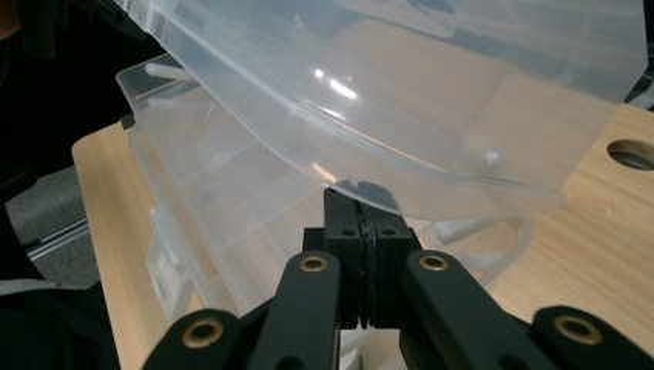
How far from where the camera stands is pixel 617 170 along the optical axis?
1.114 ft

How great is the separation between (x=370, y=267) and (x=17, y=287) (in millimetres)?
463

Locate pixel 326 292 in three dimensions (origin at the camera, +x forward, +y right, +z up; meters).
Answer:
(0.062, 0.000, -0.020)

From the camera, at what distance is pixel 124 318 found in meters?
0.302

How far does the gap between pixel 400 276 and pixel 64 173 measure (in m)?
1.980

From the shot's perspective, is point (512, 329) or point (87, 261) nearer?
point (512, 329)

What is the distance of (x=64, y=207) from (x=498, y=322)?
5.826 feet

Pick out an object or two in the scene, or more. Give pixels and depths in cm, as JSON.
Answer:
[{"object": "tabletop", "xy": [633, 154], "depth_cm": 35.8}]

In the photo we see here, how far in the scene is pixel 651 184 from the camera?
1.059 feet

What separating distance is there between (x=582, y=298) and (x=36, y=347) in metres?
0.455

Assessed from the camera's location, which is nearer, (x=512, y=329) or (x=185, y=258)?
(x=512, y=329)

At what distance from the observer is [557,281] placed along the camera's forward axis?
0.271 meters

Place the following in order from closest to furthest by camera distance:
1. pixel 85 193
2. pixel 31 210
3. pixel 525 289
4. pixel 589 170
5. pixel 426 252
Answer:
pixel 426 252
pixel 525 289
pixel 589 170
pixel 85 193
pixel 31 210

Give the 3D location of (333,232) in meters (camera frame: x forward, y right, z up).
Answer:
(0.081, 0.002, -0.011)

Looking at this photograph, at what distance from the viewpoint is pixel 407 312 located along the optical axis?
76mm

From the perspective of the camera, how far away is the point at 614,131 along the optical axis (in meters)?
0.378

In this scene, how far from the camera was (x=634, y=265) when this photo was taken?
0.271m

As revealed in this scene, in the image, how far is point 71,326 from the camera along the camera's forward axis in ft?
1.086
